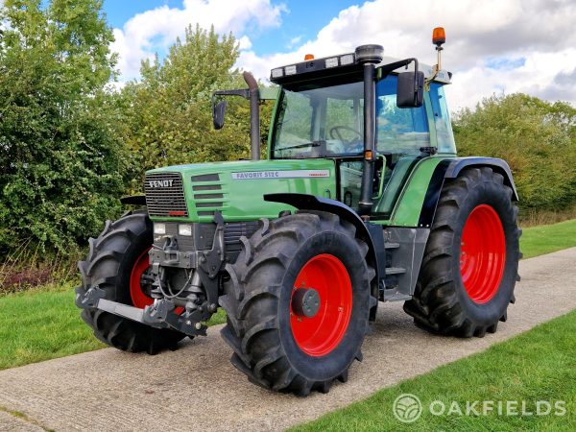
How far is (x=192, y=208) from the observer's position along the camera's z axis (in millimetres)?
4516

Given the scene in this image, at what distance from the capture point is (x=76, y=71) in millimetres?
21375

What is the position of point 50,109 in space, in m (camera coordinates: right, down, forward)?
(-4.57, -2.04, 11.59)

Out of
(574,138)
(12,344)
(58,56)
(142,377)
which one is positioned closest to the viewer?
(142,377)

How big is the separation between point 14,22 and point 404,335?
22.9 meters

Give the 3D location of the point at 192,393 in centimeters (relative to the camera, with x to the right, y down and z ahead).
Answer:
(-67, 125, 424)

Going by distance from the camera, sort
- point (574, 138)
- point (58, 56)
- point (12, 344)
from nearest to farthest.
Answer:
point (12, 344) → point (58, 56) → point (574, 138)

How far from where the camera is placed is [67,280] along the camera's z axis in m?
11.0

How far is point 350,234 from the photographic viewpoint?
178 inches

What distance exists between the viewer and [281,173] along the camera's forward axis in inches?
192

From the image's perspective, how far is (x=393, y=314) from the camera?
684 cm

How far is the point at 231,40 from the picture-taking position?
26.3 m

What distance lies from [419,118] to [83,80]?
36.7 ft

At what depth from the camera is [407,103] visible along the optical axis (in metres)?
4.71

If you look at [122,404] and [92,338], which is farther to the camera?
[92,338]

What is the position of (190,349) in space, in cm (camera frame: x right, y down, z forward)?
(-88, 121, 544)

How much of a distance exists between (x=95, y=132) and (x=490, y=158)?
8599 millimetres

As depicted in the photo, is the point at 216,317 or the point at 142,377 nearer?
the point at 142,377

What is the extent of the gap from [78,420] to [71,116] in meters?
9.37

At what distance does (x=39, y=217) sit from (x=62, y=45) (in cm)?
1733

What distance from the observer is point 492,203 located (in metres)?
5.91

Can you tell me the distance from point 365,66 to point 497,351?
2632 millimetres

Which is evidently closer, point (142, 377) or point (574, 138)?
point (142, 377)
